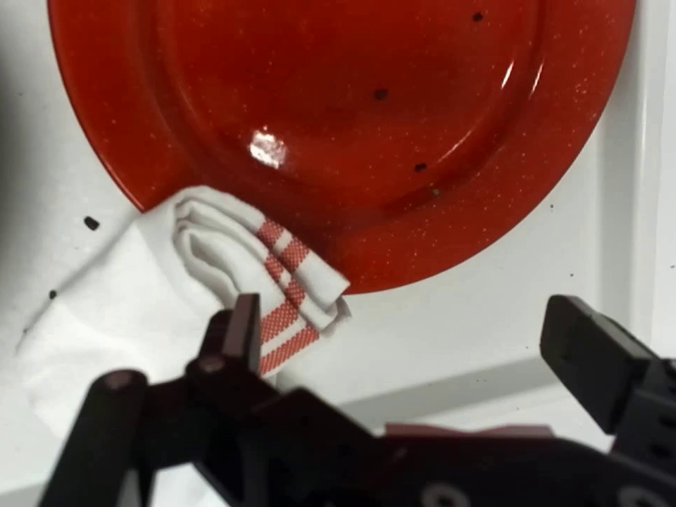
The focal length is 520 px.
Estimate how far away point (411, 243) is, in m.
0.275
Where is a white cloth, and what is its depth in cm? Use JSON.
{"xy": [200, 252], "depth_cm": 24.4}
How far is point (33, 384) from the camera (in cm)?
28.7
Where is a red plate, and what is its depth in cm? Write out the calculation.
Location: (391, 118)
Edge pixels: (93, 146), (581, 146)
Size in the image = 581 - 93 = 488 px
True size ≈ 24.1 cm
Distance = focal length * true size / size in the image = 520 * 24.1 / 488 = 25.7 cm
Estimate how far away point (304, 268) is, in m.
0.258
